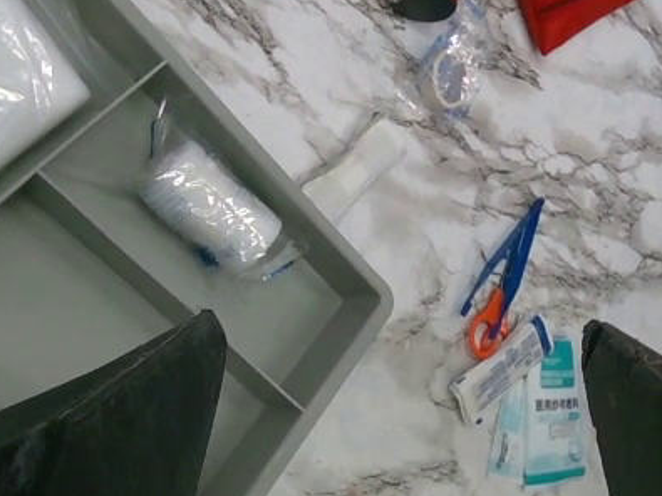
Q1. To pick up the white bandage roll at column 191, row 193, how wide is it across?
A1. 32 mm.

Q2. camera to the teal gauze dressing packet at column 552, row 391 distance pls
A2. 429 mm.

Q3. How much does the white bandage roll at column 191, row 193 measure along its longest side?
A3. 56 mm.

